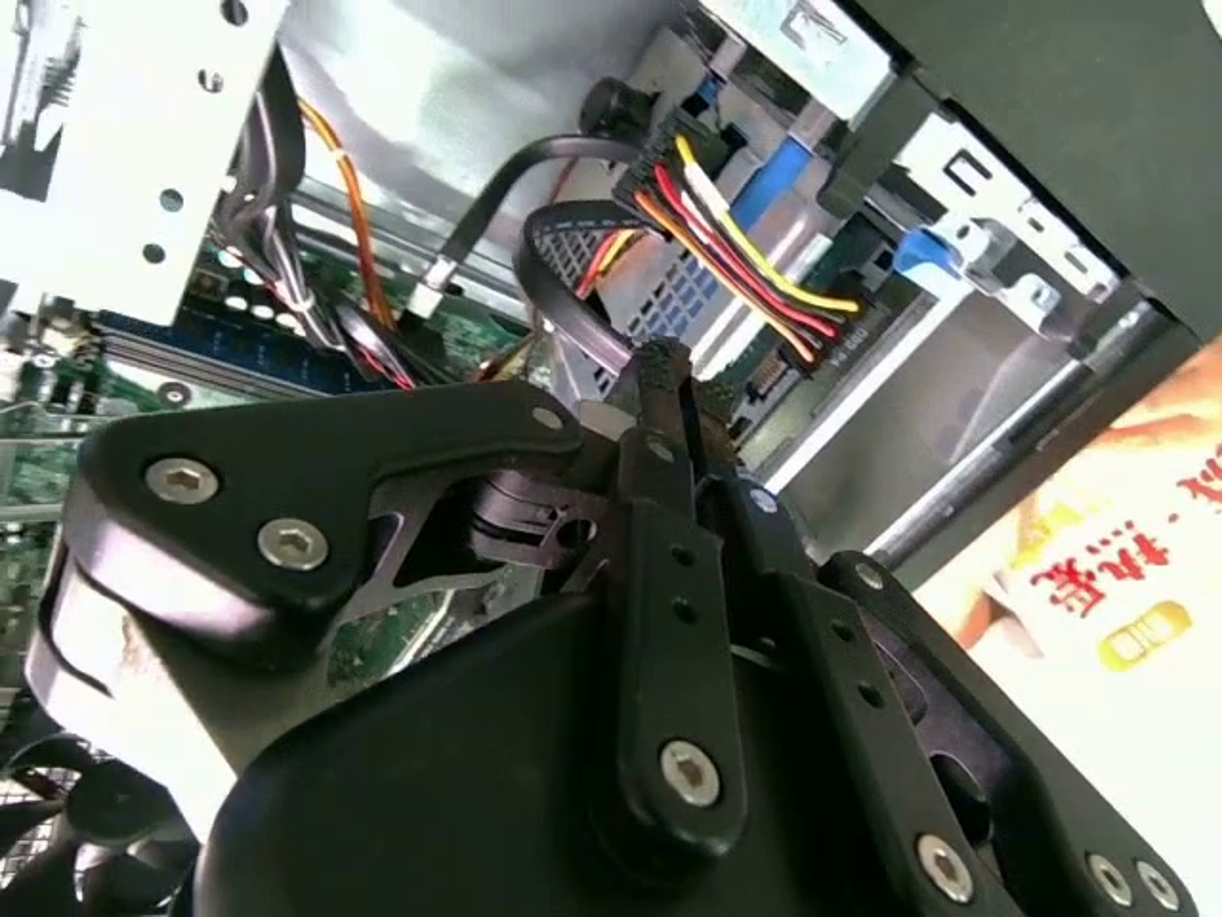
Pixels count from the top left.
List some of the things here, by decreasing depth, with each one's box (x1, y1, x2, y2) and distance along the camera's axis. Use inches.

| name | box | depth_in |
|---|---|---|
| black cooling fan | [0, 736, 199, 917] | 11.8 |
| orange wire | [298, 99, 395, 327] | 10.0 |
| multicolored wire bundle | [575, 229, 638, 298] | 9.5 |
| multicolored wire bundle | [634, 136, 859, 363] | 6.5 |

